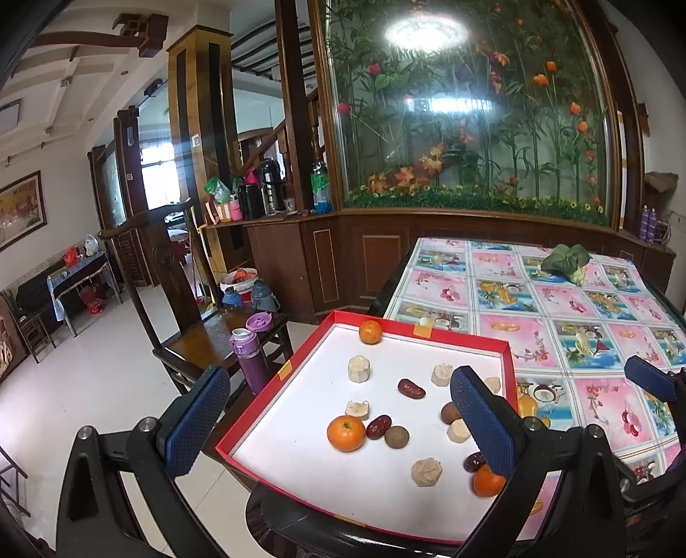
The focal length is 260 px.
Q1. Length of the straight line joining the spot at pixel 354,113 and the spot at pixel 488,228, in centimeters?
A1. 98.7 centimeters.

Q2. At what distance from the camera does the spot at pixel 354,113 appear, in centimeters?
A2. 128.3 centimeters.

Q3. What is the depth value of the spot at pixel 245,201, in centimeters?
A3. 153.1 centimeters.

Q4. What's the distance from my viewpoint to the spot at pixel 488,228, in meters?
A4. 1.218 meters.

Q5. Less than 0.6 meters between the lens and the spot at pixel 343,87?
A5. No.

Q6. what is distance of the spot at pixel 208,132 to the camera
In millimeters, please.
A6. 1558 millimeters.

